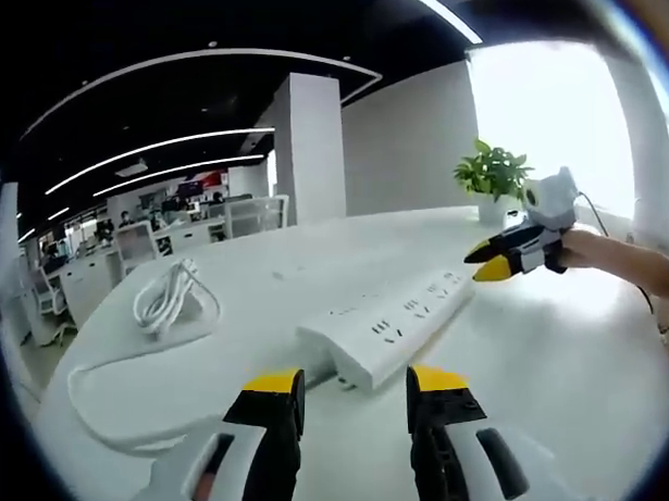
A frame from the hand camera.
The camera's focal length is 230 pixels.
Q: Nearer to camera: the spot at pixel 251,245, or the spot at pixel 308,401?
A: the spot at pixel 308,401
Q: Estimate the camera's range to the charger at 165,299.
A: 232 mm
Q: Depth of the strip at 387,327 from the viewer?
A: 167 mm
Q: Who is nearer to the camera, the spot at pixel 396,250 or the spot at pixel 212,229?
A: the spot at pixel 396,250
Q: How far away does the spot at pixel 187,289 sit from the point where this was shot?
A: 254 mm
